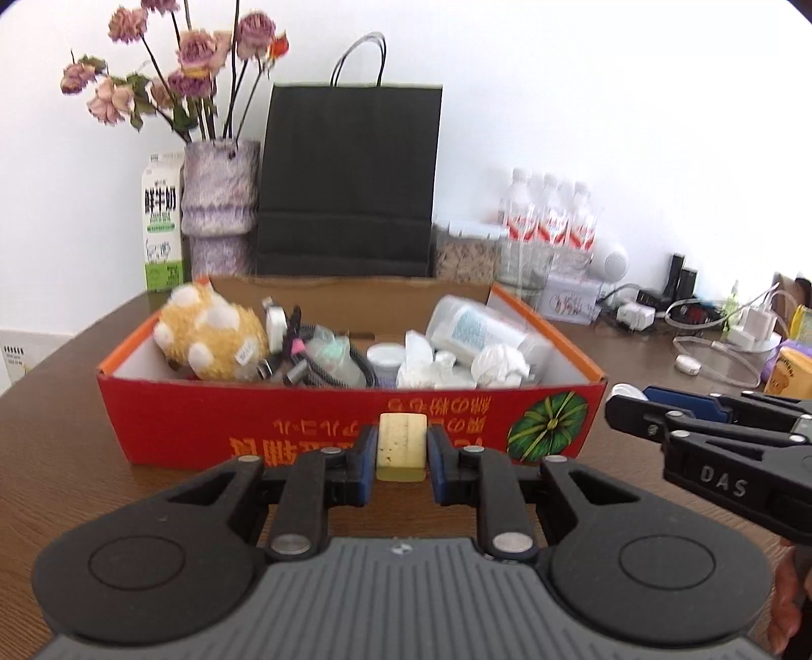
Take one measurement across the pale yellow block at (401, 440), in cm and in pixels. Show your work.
True span ≈ 2.6 cm
Endpoints: (400, 482), (403, 412)
Apparent span = √((403 - 400)² + (482 - 412)²) = 70 px
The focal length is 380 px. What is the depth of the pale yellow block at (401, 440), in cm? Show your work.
Depth = focal length · true span / apparent span = 380 · 2.6 / 70 = 14.1 cm
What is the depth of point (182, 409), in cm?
18.5
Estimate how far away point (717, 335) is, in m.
0.592
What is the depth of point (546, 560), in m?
0.054
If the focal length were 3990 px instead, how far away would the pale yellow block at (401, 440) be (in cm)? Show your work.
Depth = focal length · true span / apparent span = 3990 · 2.6 / 70 = 148.2 cm
